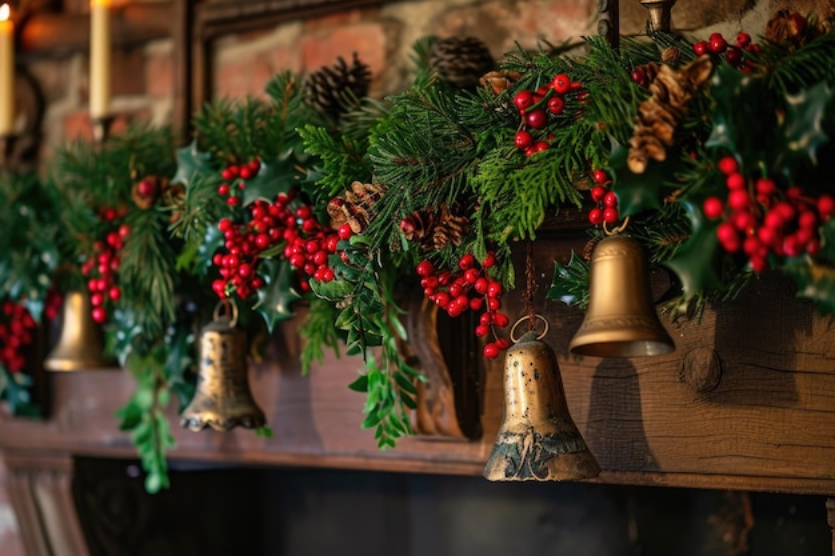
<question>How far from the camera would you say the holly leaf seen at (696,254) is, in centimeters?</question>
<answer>115.5</answer>
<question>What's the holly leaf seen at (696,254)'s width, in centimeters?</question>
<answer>3.6</answer>
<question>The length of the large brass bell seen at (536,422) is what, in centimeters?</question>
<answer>11.4</answer>
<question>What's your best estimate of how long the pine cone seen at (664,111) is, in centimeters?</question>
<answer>9.4</answer>
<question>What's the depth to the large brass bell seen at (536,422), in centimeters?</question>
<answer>126.0</answer>
